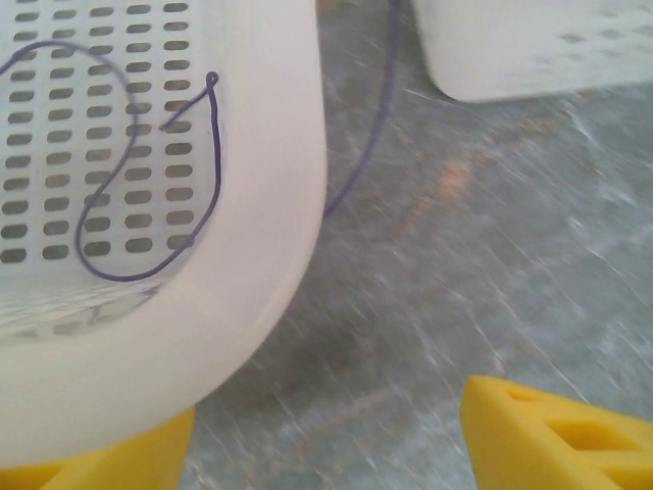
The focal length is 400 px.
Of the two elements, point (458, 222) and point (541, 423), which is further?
point (458, 222)

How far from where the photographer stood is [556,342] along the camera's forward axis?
0.15 metres

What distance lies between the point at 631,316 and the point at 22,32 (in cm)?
27.6

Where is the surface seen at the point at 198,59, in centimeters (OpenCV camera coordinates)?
(-5.2, -7.8, 16.8)

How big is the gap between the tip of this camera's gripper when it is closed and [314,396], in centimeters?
5.8

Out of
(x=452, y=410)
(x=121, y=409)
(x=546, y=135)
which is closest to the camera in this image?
(x=121, y=409)

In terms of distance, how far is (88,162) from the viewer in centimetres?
16.1

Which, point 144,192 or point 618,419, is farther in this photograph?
point 144,192

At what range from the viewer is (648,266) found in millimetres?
157

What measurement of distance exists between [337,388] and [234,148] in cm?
11.4

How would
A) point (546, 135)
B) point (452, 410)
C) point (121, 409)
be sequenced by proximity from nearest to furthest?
point (121, 409) → point (452, 410) → point (546, 135)

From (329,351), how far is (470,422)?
6.8cm

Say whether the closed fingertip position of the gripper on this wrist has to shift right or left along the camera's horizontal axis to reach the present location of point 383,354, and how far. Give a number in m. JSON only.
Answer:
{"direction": "right", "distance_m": 0.022}

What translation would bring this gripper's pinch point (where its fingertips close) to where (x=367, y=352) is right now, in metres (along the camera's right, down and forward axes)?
(0.016, 0.005, 0.057)

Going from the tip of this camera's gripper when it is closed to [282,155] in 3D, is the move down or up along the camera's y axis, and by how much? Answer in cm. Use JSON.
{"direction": "up", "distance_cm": 4.7}

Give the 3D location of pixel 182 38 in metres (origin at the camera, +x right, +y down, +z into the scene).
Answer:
(-0.060, -0.089, 0.170)

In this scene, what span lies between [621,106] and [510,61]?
0.09 metres

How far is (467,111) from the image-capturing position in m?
0.17

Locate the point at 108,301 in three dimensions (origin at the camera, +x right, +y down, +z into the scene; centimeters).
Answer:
(-7.9, 2.1, 14.8)

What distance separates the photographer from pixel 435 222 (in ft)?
0.53

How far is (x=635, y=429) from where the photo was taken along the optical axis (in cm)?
6.7

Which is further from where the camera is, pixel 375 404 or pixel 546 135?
pixel 546 135

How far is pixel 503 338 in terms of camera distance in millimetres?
151

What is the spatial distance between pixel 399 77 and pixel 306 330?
0.376ft

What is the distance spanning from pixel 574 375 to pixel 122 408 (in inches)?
6.10

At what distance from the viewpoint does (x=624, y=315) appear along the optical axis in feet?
0.50

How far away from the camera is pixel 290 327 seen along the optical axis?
15.2cm
